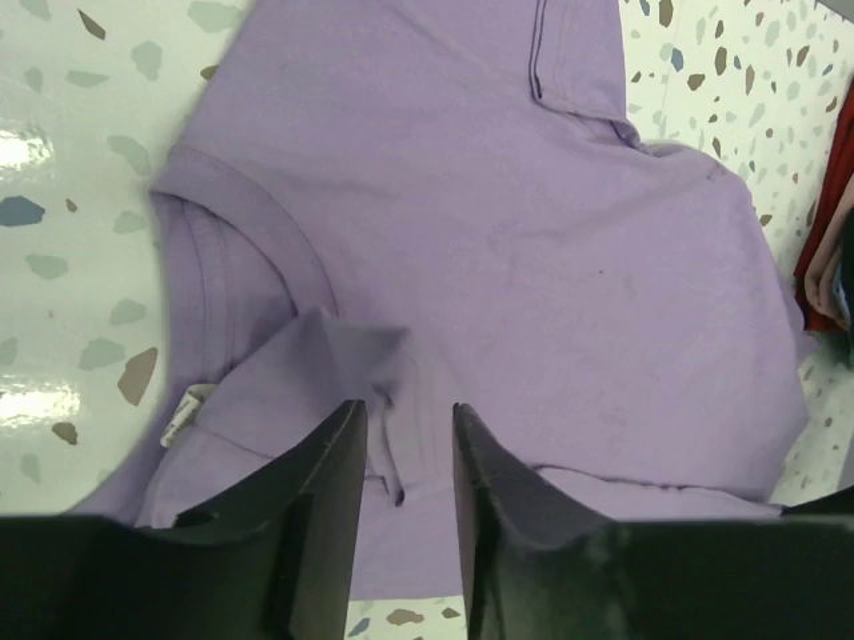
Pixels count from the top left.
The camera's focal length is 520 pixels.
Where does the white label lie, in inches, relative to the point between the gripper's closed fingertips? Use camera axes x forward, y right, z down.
(3.8, -4.1, 0.3)
